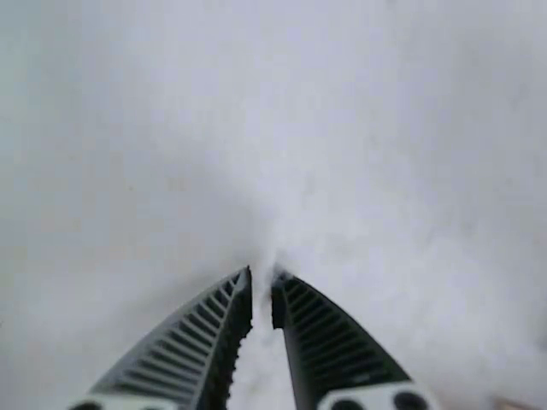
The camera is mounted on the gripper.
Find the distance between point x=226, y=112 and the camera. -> It's 13.6 cm away.
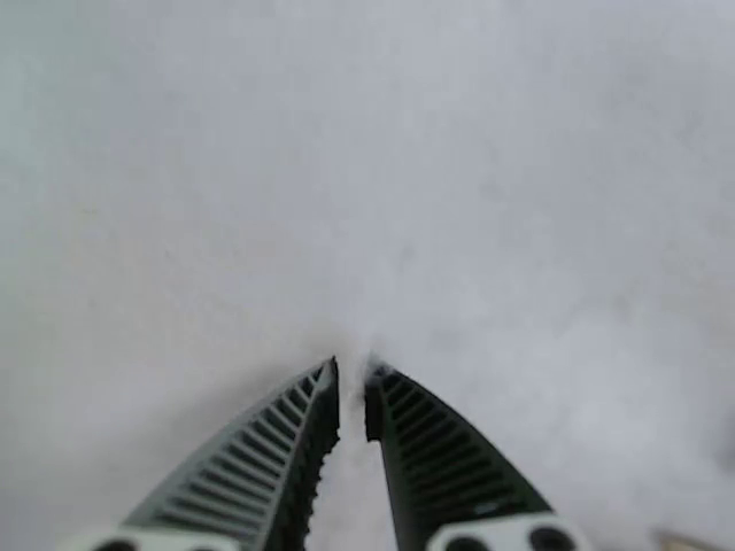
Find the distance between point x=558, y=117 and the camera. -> It's 13.7 cm away.
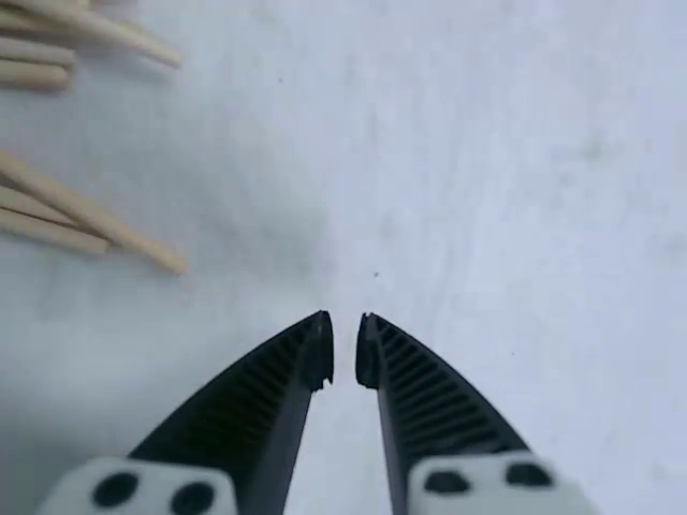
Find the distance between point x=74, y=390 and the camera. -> It's 16.9 cm away.
